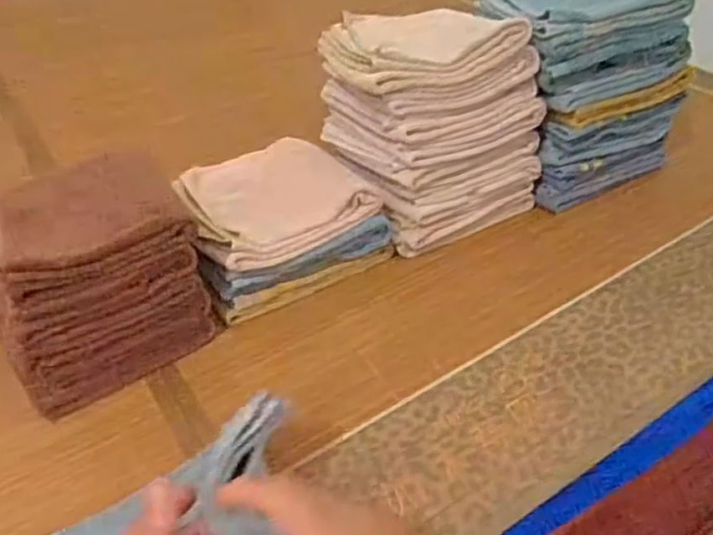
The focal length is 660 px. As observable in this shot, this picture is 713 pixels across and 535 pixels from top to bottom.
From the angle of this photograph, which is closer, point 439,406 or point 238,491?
point 238,491

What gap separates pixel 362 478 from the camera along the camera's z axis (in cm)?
48.5

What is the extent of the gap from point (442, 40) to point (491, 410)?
351mm

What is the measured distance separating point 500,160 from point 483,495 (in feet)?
1.136

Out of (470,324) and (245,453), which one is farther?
(470,324)

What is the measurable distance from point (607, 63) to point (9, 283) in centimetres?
55.8

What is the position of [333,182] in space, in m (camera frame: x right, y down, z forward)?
(-0.020, -0.080, 0.631)

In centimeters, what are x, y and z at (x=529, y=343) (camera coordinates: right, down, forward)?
(15.1, 6.7, 56.2)

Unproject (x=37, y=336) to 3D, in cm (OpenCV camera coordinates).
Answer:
(-23.3, 5.2, 51.2)

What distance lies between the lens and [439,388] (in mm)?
529

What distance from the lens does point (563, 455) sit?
19.06 inches

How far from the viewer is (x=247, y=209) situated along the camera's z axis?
0.625m

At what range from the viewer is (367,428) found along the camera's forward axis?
0.513m

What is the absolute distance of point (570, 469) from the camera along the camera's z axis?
473 mm

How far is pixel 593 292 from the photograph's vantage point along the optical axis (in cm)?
59.6

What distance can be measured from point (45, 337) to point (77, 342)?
0.022 meters

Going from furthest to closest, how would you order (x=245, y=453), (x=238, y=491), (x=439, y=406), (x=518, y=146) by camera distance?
1. (x=518, y=146)
2. (x=439, y=406)
3. (x=245, y=453)
4. (x=238, y=491)

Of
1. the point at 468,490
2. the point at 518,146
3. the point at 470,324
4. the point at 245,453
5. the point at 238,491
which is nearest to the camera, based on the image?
the point at 238,491

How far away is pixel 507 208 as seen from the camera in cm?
69.3

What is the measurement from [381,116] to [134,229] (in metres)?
0.238

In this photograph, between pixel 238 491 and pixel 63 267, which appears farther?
pixel 63 267

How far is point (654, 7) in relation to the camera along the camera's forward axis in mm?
633

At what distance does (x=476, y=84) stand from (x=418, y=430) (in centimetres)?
32.6
